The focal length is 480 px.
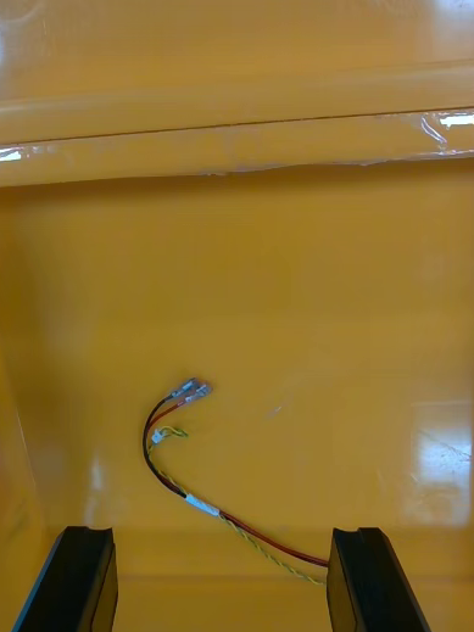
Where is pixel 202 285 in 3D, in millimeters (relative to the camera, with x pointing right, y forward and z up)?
(-18, 258, 16)

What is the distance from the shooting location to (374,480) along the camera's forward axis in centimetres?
29.7

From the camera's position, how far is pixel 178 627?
0.303 metres

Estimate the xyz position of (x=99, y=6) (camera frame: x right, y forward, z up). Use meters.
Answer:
(-0.063, 0.215, 0.142)

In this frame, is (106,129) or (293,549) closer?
(106,129)

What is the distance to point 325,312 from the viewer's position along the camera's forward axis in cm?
26.1

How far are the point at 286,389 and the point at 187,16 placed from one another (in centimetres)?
19.6

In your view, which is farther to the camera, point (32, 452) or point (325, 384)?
point (32, 452)

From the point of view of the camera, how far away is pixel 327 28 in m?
0.215

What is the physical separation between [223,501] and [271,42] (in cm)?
26.0

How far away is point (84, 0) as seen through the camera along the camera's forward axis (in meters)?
0.214

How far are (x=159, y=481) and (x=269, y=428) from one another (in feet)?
0.265

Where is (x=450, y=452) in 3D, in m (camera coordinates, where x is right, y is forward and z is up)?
(0.126, 0.288, -0.081)

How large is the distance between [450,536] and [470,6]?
29.6 cm

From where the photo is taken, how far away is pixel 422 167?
9.17 inches

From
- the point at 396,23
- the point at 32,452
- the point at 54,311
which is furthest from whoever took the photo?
the point at 32,452

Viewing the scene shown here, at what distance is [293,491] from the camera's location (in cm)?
30.2

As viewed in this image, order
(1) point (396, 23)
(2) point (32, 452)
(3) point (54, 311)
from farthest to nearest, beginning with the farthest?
1. (2) point (32, 452)
2. (3) point (54, 311)
3. (1) point (396, 23)

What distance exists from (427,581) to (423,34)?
323mm

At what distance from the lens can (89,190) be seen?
24.3cm

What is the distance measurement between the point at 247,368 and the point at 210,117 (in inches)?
5.73

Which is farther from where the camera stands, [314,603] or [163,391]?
[314,603]

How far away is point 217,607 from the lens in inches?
12.39
